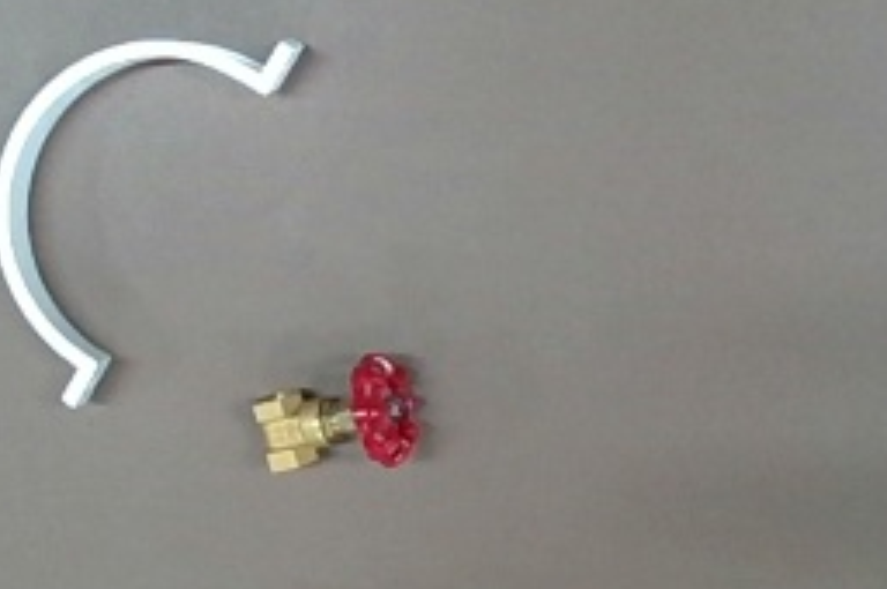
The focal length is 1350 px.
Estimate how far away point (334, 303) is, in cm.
64.0
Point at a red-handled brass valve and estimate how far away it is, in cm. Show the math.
Pixel: (379, 410)
Endpoints: (254, 415), (417, 409)
Apparent size = sqrt((417 - 254)^2 + (415 - 409)^2) = 163 px
Actual size ≈ 7.7 cm
Depth = focal length * actual size / apparent size = 1350 * 7.7 / 163 = 63.8 cm
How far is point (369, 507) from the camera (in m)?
0.650
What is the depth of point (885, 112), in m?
0.618
